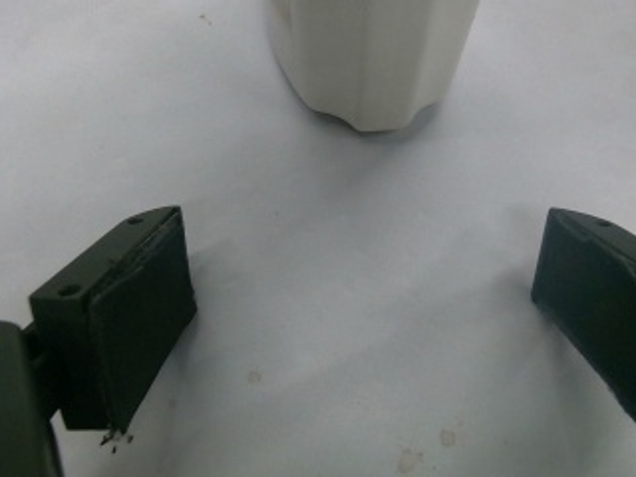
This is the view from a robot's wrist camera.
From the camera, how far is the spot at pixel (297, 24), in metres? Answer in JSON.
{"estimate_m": 0.097}
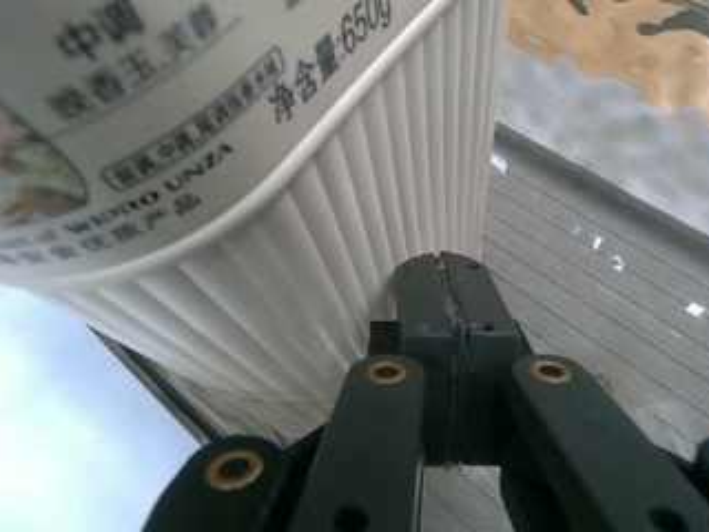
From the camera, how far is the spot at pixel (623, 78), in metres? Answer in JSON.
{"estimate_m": 0.144}
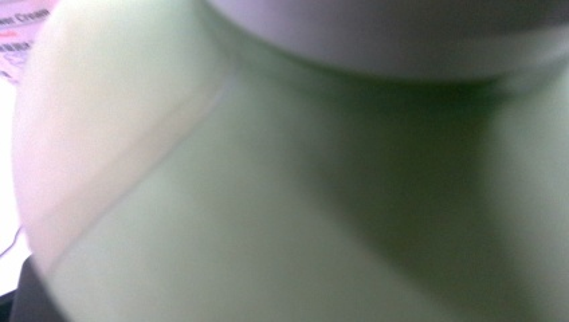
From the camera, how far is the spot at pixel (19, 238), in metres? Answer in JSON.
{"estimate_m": 0.203}
